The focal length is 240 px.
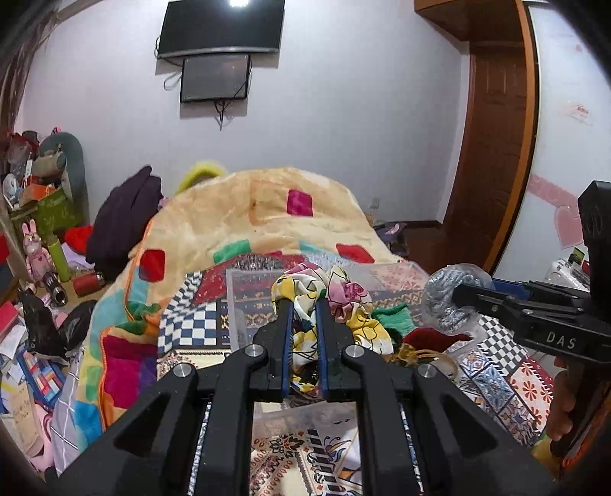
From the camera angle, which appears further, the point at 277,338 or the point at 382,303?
the point at 382,303

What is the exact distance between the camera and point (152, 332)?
1.069ft

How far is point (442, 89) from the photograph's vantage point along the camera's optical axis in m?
1.46

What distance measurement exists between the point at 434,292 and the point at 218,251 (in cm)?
50.9

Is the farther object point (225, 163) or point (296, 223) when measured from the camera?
point (225, 163)

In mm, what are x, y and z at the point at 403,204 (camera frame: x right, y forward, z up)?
(870, 1958, 378)

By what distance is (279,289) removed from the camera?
0.421 feet

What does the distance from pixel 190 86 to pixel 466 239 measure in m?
2.46

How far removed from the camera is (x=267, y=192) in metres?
0.69

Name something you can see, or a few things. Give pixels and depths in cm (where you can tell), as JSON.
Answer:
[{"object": "plush beige blanket", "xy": [260, 218], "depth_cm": 66.3}, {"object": "clear plastic box", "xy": [244, 282]}, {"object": "floral silk scarf", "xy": [344, 301], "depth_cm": 14.0}, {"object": "wooden door", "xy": [493, 153], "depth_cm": 139.0}, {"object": "patterned patchwork bedspread", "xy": [504, 385]}]

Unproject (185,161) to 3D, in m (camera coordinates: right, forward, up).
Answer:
(-0.755, 1.269, 0.531)

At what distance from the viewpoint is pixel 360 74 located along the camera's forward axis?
1270mm

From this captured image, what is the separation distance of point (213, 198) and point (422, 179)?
6.123ft

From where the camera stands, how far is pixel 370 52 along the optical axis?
1.19 m

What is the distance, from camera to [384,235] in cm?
146.3

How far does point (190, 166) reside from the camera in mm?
1292

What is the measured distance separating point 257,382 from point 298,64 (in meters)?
1.60

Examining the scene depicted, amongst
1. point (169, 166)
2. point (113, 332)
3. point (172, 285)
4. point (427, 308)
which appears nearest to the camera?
point (427, 308)
